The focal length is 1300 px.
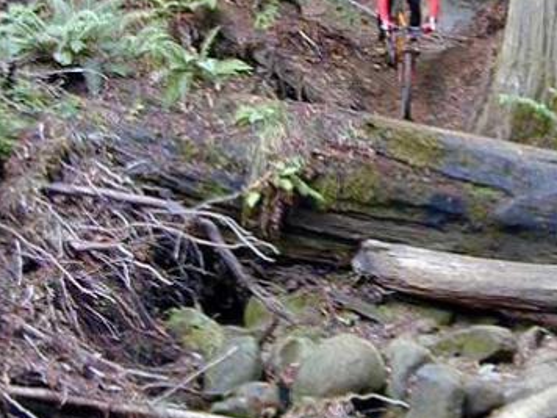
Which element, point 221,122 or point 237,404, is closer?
point 237,404

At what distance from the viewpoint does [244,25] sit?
1122 cm

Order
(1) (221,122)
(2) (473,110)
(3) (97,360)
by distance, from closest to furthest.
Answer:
(3) (97,360) < (1) (221,122) < (2) (473,110)

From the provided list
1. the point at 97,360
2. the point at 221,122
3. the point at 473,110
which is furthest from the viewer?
the point at 473,110

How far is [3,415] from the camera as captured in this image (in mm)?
7613

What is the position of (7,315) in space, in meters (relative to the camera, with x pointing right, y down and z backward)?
(-1.63, 0.64, -7.91)

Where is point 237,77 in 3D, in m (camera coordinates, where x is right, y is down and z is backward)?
(-0.32, -1.01, -10.01)

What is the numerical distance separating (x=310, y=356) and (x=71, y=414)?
4.87 feet

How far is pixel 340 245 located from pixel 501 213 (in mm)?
1140

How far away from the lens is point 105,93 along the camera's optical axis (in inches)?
375

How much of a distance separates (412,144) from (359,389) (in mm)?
1983

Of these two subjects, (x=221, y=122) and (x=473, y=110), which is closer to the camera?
(x=221, y=122)

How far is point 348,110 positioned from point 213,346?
2518mm

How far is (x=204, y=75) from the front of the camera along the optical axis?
32.0ft

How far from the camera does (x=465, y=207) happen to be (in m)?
8.92

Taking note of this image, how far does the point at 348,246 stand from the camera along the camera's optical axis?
359 inches

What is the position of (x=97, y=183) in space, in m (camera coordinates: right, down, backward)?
(-1.19, -0.17, -8.67)

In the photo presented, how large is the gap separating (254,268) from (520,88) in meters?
2.87

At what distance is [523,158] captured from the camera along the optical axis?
8.99 metres

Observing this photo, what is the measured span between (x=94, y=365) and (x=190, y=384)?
594 millimetres

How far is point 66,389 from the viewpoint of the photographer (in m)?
7.63

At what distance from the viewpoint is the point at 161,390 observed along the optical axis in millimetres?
7944
